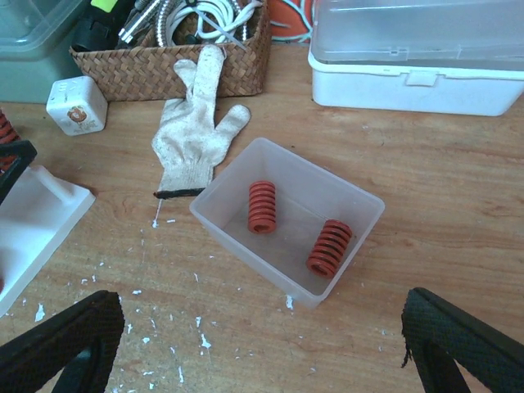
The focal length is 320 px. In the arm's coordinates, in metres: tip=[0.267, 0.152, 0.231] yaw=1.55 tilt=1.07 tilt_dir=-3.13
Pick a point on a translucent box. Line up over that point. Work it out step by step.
Translucent box: pixel (313, 196)
Spot straight below the gripper: (282, 375)
Error right in the picture ≈ 0.040 m
Error up in the picture ≈ 0.163 m
Picture right, in the arm's axes = (cos(yaw), sin(yaw)) = (cos(1.55), sin(1.55)) = (0.021, 1.000)
Picture up, in the arm's axes = (-sin(yaw), cos(yaw)) = (-1.000, 0.021)
Move = error right × picture right + error up × picture up = 0.040 × (0.021, 1.000) + 0.163 × (-1.000, 0.021) = (-0.162, 0.043) m
New position = tip + move = (0.267, 0.152) + (-0.162, 0.043) = (0.105, 0.195) m
Length of the move = √((-0.162)² + 0.043²) = 0.168 m
Lined up before moving (within 0.02 m)? 0.168 ≥ 0.02, so no
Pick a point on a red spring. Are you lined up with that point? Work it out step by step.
Red spring: pixel (332, 243)
Spot straight below the gripper: (282, 375)
Error right in the picture ≈ 0.052 m
Error up in the picture ≈ 0.108 m
Picture right, in the arm's axes = (cos(yaw), sin(yaw)) = (cos(1.55), sin(1.55)) = (0.021, 1.000)
Picture up, in the arm's axes = (-sin(yaw), cos(yaw)) = (-1.000, 0.021)
Move = error right × picture right + error up × picture up = 0.052 × (0.021, 1.000) + 0.108 × (-1.000, 0.021) = (-0.107, 0.054) m
New position = tip + move = (0.267, 0.152) + (-0.107, 0.054) = (0.160, 0.206) m
Length of the move = √((-0.107)² + 0.054²) = 0.120 m
Lined up (within 0.02 m)? 0.120 ≥ 0.02, so no
